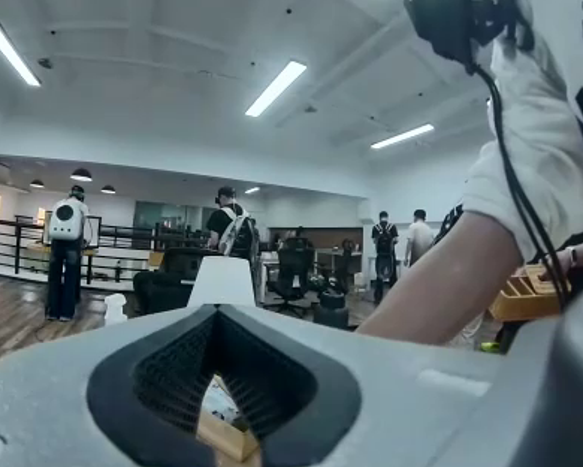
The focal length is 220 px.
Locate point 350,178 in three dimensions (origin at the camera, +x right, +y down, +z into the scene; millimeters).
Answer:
(1450, -1268, 5494)

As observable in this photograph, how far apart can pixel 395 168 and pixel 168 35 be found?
16.888 feet

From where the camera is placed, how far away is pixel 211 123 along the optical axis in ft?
11.918

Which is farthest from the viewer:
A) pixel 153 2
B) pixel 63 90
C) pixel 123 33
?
pixel 63 90

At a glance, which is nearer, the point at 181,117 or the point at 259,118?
the point at 181,117

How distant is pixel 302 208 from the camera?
5.965 metres

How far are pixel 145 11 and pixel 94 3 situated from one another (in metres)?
0.649

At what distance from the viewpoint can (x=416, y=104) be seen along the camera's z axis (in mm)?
3575

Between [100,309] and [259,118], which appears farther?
[259,118]

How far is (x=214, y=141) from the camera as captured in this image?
12.063ft

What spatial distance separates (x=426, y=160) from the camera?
4633 mm

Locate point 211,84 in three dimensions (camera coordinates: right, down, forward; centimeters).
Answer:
(-120.3, -247.1, 307.1)

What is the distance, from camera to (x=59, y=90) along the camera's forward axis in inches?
77.26

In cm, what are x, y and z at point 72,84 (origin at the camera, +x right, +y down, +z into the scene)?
(-356.4, -249.8, 209.6)

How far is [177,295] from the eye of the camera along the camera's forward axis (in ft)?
2.837

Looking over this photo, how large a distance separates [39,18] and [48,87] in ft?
4.983

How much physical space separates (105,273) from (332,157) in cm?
538.0

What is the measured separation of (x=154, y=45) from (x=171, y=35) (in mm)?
388

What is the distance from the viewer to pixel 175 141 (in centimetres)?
327.5

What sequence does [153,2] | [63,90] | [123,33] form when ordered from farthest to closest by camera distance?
[63,90]
[123,33]
[153,2]

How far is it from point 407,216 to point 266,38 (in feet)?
14.511

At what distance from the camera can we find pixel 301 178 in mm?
4717
